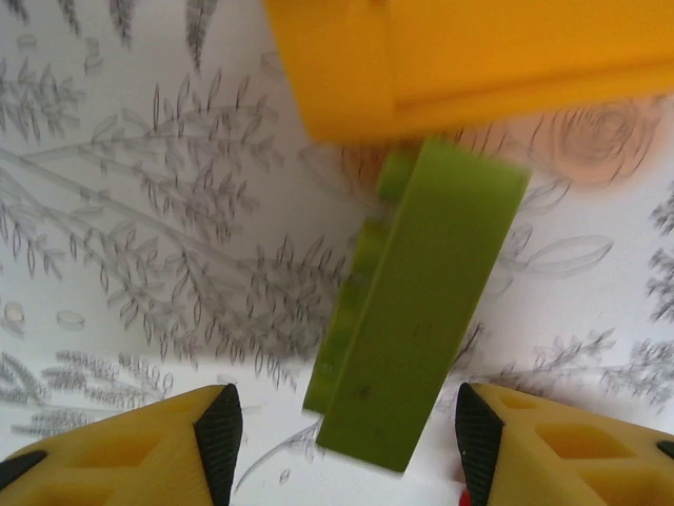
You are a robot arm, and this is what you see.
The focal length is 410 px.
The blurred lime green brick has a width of 25 mm.
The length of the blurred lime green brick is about 63 mm.
